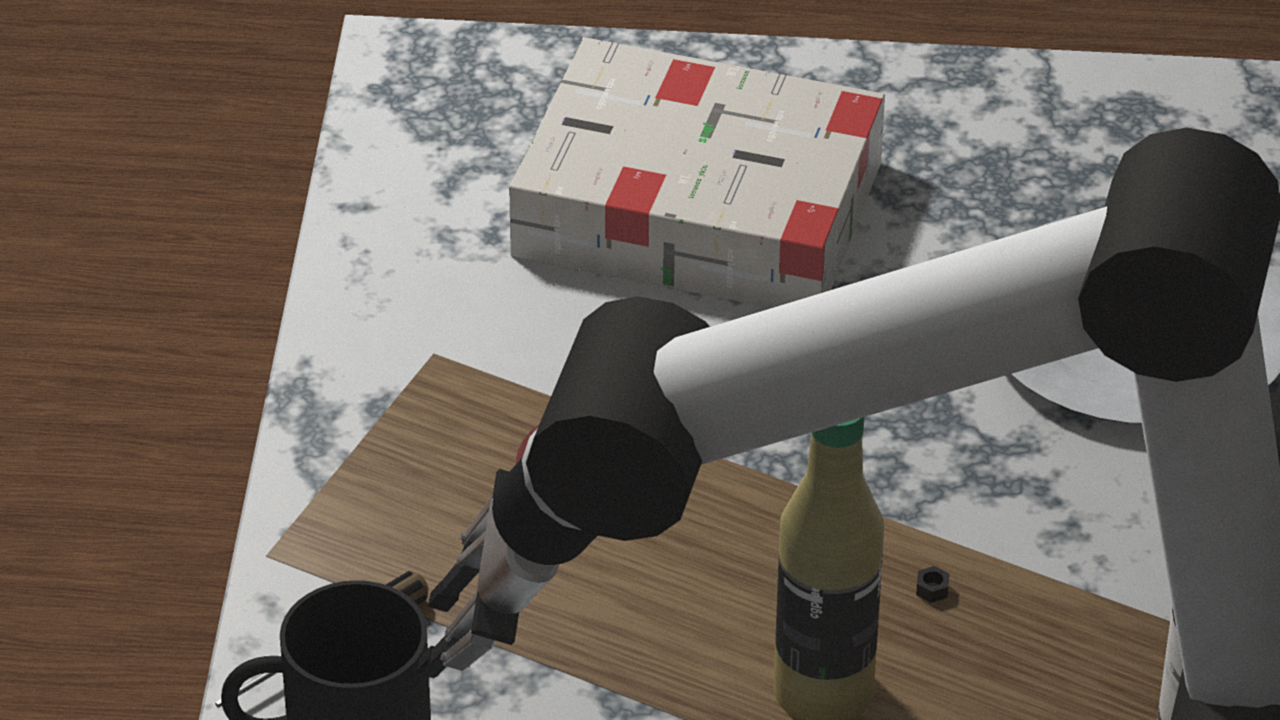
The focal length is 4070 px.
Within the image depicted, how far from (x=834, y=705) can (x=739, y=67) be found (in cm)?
54.9

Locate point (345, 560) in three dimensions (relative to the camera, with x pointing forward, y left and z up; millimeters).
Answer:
(2508, 181, -123)

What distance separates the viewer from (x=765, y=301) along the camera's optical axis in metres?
2.677

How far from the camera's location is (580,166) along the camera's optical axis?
269.1 centimetres

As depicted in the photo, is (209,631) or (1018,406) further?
(209,631)

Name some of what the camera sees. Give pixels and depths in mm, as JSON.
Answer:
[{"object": "box", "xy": [697, 175], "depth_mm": 2685}, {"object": "mug", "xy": [343, 655], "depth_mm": 2409}]

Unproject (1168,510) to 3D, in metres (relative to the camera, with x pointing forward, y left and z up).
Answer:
(2.051, -0.266, -0.076)

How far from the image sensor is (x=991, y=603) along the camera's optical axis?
2.483 metres

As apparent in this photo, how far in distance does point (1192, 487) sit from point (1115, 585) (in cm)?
47.6

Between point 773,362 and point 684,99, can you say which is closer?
point 773,362

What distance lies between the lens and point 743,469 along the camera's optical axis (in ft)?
8.425

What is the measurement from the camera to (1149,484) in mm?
2560

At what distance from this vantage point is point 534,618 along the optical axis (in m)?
2.472

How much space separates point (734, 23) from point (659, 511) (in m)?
2.253

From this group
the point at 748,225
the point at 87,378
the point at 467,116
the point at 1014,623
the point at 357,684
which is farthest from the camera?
the point at 87,378

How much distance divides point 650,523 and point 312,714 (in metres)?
0.376

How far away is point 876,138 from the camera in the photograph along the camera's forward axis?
275.1 cm

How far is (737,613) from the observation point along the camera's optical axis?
8.123 ft
